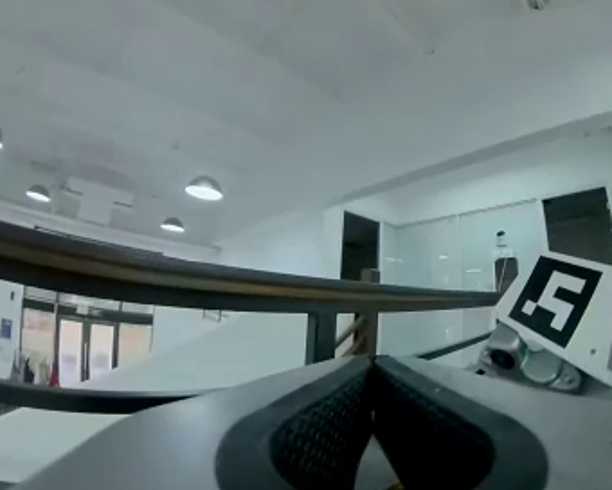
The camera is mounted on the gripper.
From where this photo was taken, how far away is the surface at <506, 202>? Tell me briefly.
3.37 meters.
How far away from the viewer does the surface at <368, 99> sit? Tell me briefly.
Approximately 3.16 meters.
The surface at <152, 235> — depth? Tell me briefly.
Close to 6.94 meters.
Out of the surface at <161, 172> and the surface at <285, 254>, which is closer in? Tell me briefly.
The surface at <285, 254> sits closer.
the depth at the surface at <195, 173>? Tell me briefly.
About 6.06 meters from the camera.
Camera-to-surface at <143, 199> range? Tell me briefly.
The surface at <143, 199> sits about 6.58 meters away.
